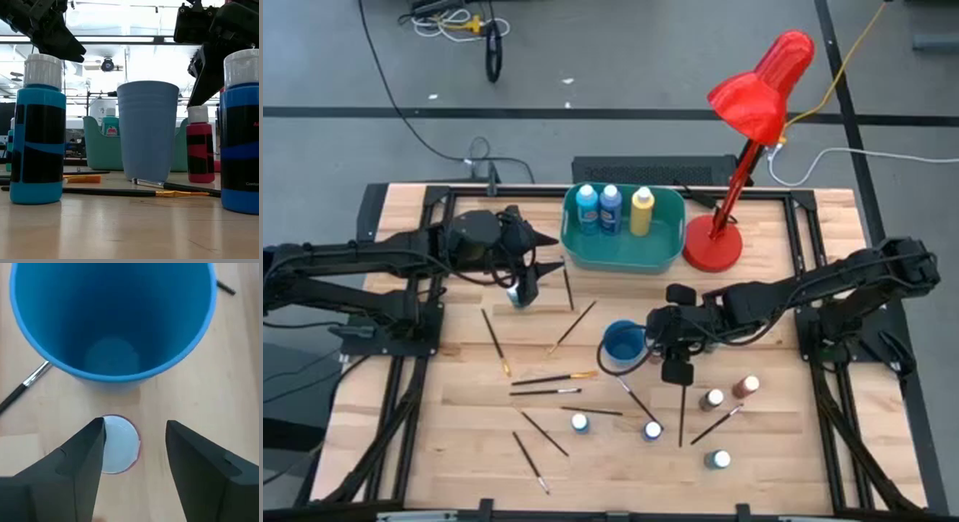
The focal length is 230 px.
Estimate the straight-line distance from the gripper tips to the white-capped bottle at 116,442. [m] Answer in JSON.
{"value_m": 0.012}
